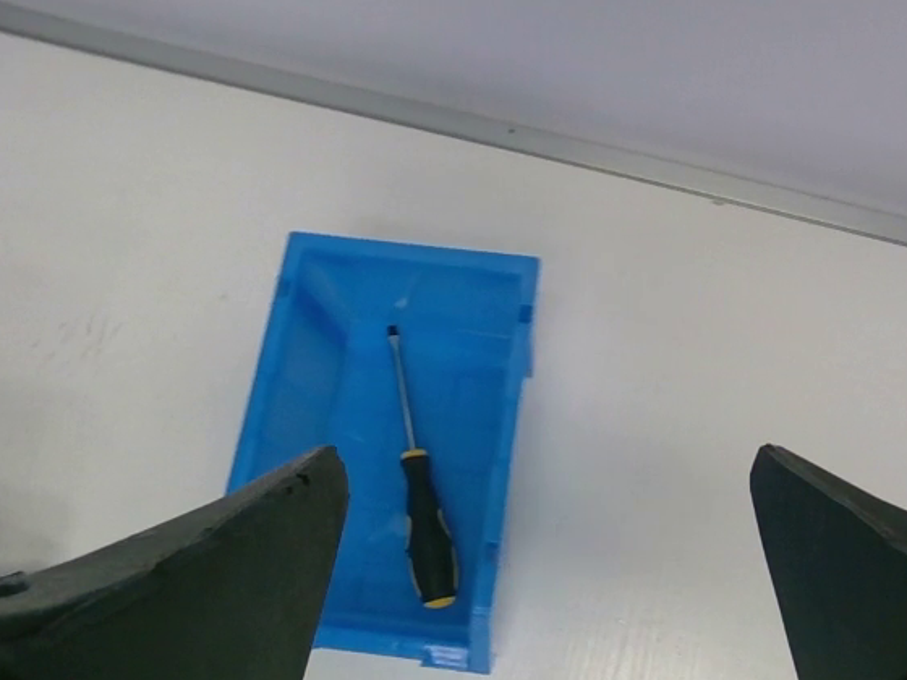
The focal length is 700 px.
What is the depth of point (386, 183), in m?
0.553
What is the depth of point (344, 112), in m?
0.573
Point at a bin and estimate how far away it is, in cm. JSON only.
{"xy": [412, 253], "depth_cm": 41.5}
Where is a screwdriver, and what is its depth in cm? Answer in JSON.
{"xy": [421, 523], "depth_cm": 45.3}
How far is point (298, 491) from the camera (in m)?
0.122
